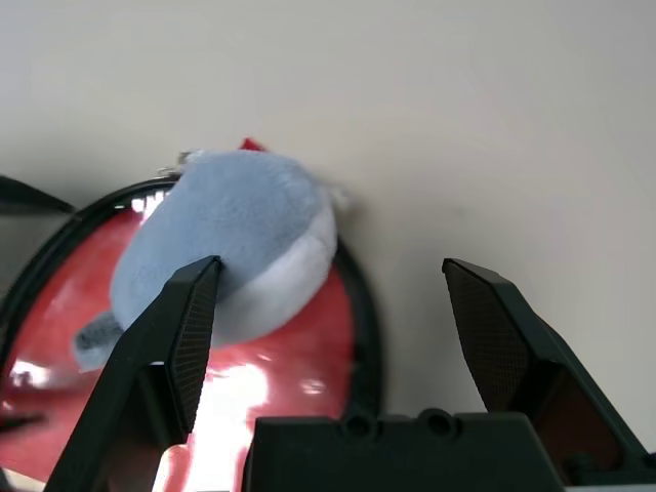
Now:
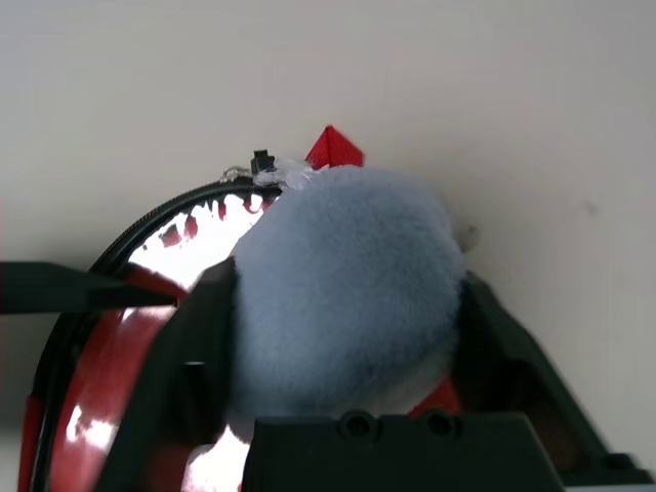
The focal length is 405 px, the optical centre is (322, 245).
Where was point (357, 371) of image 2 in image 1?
[233, 286]
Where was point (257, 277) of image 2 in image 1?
[170, 225]
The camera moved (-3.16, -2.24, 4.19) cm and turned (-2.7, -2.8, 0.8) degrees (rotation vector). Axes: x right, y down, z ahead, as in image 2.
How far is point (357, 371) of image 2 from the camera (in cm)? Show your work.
In image 1: (233, 286)
Lens distortion: small
Corrected for the turn = (233, 286) rotated by (2.7, 2.8, -0.8) degrees = (254, 268)
Parallax in x = 254 - 357 = -103 px
Pixels from centre = 254 - 322 = -68 px
Depth = (focal length × move right - pixels from centre × move ahead) / parallax = (405 × (-3.16) - (-68) × 4.19) / (-103) = (-1279.8 - (-284.92)) / (-103) = -994.88 / (-103) = 9.7 cm
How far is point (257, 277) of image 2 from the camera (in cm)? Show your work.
In image 1: (170, 225)
Lens distortion: small
Corrected for the turn = (170, 225) rotated by (2.7, 2.8, -0.8) degrees = (191, 208)
Parallax in y = 208 - 277 = -69 px
Pixels from centre = 208 - 245 = -37 px
Depth = (focal length × move down - pixels from centre × move ahead) / parallax = (405 × (-2.24) - (-37) × 4.19) / (-69) = (-907.2 - (-155.03)) / (-69) = -752.17 / (-69) = 10.9 cm
